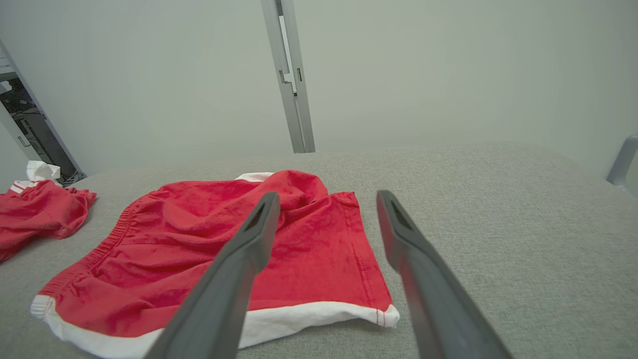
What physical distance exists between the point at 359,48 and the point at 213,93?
463 millimetres

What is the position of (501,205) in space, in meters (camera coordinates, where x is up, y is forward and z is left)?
(-0.032, 0.286, -0.214)

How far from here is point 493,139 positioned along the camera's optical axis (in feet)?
2.321

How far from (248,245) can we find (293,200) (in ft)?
0.623

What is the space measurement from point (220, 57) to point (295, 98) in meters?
0.248

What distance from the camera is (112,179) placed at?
20.84 inches

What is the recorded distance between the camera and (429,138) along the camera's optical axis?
0.734m

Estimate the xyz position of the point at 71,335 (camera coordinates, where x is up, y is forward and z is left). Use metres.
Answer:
(-0.122, 0.179, 0.193)

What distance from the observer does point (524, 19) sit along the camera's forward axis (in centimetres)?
56.4

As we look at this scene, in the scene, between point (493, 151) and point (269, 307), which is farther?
point (493, 151)

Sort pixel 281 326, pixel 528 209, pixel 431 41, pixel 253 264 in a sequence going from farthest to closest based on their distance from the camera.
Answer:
pixel 431 41
pixel 528 209
pixel 281 326
pixel 253 264

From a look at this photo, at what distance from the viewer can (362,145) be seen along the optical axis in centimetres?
78.1

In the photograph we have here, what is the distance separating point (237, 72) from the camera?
728mm

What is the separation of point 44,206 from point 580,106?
46.88 inches

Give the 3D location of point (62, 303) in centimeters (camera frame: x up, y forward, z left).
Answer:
(-10.5, 19.4, 21.4)

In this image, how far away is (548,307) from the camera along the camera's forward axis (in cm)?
18.2

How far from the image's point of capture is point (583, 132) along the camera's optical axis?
0.659 m

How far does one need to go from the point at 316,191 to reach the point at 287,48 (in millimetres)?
545

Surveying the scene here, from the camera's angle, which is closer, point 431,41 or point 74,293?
point 74,293

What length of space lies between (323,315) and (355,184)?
203mm

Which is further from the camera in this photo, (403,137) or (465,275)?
(403,137)

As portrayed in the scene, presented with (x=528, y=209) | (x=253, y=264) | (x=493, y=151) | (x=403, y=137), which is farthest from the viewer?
(x=403, y=137)

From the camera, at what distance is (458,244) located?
0.245 m
